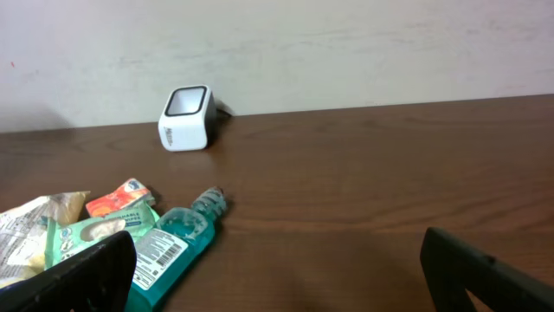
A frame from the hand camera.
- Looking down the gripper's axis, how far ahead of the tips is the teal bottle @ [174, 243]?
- The teal bottle @ [174, 243]: 14.3 cm.
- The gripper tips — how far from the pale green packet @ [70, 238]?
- About 30.0 cm from the pale green packet @ [70, 238].
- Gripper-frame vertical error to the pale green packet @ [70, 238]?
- The up/down offset of the pale green packet @ [70, 238] from the tool axis, in the end effector's frame, is 13.2 cm down.
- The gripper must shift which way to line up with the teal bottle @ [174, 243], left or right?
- Pretty sure it's left.
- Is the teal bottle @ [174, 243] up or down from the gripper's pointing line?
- In the end effector's frame, pointing straight at the teal bottle @ [174, 243] requires the gripper to move down.
